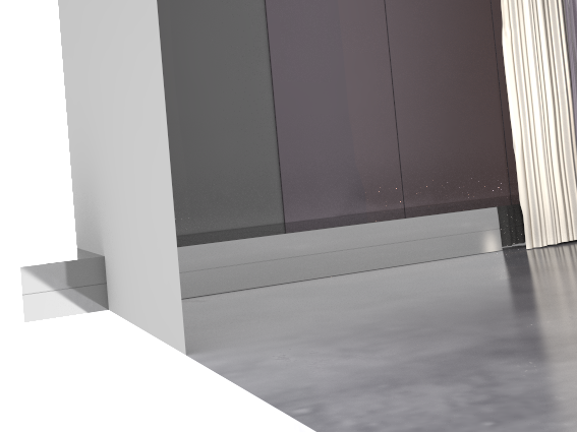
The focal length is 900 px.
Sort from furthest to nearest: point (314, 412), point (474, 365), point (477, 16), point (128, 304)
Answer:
point (477, 16) → point (128, 304) → point (474, 365) → point (314, 412)

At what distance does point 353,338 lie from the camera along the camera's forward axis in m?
3.62

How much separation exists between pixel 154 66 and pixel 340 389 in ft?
5.28

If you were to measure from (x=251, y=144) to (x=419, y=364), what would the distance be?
12.1ft

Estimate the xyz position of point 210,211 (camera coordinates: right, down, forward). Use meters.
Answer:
(-0.55, -0.03, 6.45)

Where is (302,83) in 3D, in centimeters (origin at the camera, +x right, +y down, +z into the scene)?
(10, -98, 667)

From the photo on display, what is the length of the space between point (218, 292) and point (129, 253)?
1.00m

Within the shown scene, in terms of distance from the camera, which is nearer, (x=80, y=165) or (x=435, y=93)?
(x=80, y=165)

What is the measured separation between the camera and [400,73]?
6.97 meters

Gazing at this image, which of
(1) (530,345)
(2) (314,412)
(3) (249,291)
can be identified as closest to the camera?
(2) (314,412)

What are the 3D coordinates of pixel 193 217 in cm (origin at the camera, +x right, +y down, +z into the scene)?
(-66, 0, 641)

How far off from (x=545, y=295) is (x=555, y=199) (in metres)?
2.10

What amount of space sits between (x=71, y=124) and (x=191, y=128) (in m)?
0.87

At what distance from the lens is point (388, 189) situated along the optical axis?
6.94m

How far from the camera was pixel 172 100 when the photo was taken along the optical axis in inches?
249

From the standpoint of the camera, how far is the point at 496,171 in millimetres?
7300

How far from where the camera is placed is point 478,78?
7231 mm

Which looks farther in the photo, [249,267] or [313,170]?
[313,170]

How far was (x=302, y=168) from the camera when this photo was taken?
668 cm

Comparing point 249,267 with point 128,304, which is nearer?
point 128,304

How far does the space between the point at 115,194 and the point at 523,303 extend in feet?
6.95

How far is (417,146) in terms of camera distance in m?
7.03

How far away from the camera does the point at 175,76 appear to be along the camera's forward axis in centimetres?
634
